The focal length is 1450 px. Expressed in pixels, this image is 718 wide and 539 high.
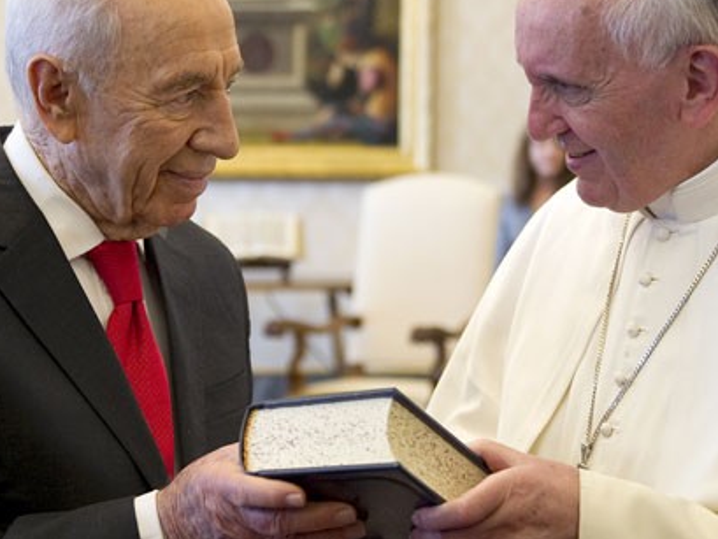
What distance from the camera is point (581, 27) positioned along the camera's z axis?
1.93 metres

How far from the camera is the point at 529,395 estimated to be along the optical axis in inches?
85.7

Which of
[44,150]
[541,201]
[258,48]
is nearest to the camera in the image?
[44,150]

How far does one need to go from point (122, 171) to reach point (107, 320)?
0.21m

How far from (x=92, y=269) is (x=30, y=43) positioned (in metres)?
0.33

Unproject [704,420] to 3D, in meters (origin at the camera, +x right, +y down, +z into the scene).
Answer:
(0.48, 0.21, 2.00)

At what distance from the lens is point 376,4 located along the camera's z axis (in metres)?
9.47

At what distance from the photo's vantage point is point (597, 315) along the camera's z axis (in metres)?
2.22

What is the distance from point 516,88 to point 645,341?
7.53 meters

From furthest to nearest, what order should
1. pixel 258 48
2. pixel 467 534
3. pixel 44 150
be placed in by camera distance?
pixel 258 48, pixel 44 150, pixel 467 534

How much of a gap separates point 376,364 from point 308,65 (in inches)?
136

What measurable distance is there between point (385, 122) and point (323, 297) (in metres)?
1.24

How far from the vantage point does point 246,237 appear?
351 inches

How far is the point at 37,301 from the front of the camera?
6.26ft

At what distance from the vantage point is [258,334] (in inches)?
383

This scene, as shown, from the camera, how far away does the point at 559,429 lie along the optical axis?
2.16 m

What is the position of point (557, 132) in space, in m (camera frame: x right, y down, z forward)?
(0.28, -0.19, 2.02)

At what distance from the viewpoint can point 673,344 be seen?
2109 mm

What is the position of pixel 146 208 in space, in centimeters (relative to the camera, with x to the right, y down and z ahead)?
(-30, -9, 202)

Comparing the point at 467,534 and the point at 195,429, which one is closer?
the point at 467,534

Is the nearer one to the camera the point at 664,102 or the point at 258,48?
the point at 664,102

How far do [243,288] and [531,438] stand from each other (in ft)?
1.84

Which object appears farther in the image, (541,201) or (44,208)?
(541,201)
